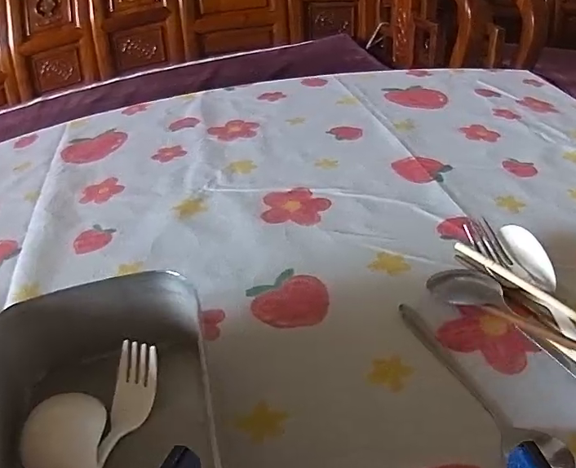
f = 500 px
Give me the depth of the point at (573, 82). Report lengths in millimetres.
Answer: Approximately 940 millimetres.
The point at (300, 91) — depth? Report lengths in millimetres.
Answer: Approximately 619 millimetres.
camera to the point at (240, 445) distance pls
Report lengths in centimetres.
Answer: Approximately 22.9 centimetres.
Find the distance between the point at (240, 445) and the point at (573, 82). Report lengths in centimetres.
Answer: Approximately 105.5 centimetres.
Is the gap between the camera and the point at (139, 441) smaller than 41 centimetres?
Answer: Yes.
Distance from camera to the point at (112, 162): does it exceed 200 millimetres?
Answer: Yes.
